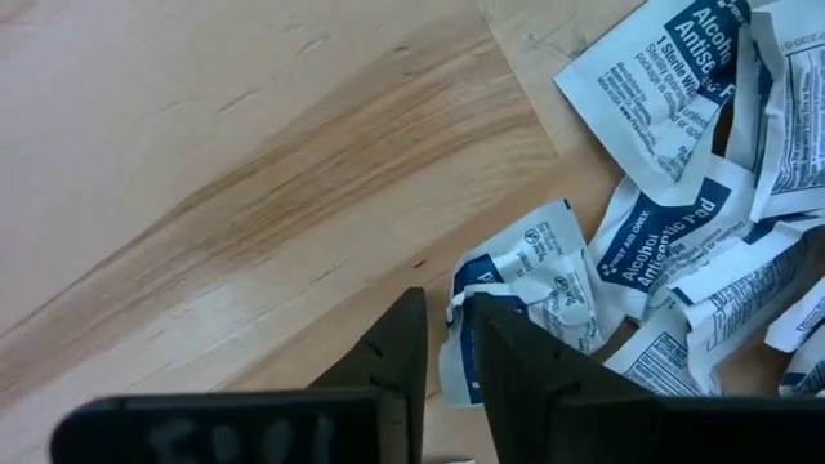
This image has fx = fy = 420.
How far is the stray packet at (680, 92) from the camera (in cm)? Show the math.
Actual size ~ 3.7 cm
Edge pixels: (608, 151), (736, 47)
Size in the image = sqrt((736 - 608)**2 + (151 - 47)**2) = 165 px
Depth = focal length * actual size / size in the image = 420 * 3.7 / 165 = 9.4 cm
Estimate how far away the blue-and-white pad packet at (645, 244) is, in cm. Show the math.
Actual size ~ 4.5 cm
Edge pixels: (594, 294), (730, 163)
Size in the image = sqrt((730 - 594)**2 + (294 - 163)**2) = 189 px
Depth = focal length * actual size / size in the image = 420 * 4.5 / 189 = 10.0 cm
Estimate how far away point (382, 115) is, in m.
0.099
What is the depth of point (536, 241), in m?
0.106
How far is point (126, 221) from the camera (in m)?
0.102
